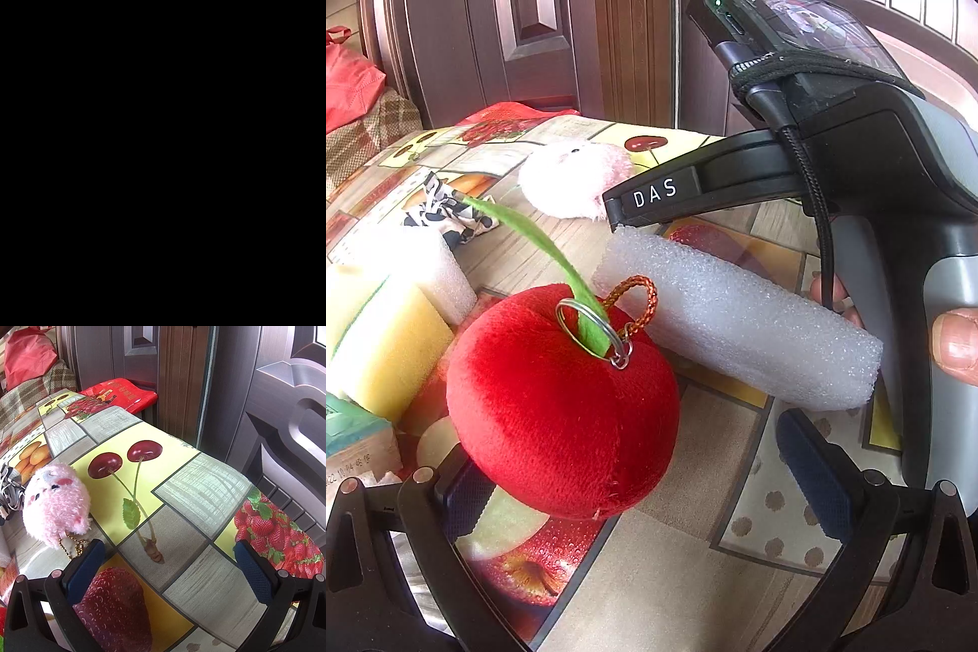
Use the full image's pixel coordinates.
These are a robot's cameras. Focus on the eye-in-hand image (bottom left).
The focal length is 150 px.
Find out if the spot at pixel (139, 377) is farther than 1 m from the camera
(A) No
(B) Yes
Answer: (A)
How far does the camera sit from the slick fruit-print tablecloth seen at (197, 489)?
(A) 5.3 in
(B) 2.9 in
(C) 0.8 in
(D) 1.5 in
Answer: (A)
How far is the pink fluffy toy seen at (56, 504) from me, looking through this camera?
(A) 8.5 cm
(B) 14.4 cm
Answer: (A)
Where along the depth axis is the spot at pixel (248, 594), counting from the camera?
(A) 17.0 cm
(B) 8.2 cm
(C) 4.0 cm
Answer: (B)
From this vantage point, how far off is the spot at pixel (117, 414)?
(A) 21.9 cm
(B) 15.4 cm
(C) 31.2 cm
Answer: (A)
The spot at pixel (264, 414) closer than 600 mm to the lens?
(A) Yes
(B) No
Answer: (A)
